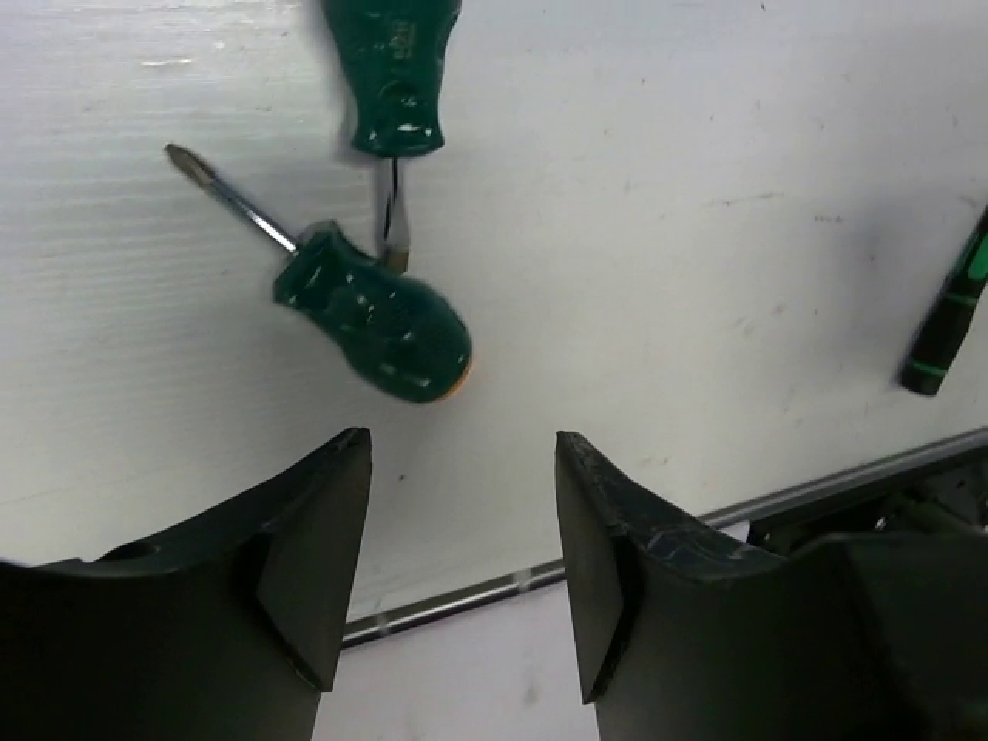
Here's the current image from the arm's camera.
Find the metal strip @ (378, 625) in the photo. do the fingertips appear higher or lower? The fingertips are higher in the photo.
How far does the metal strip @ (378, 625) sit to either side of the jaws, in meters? Just about 0.038 meters to the left.
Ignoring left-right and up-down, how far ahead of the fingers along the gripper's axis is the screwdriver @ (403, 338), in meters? 0.035 meters along the approach axis.
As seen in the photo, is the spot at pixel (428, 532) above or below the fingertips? In the photo, the spot at pixel (428, 532) is below the fingertips.
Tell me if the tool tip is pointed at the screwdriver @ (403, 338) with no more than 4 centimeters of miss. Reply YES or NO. YES
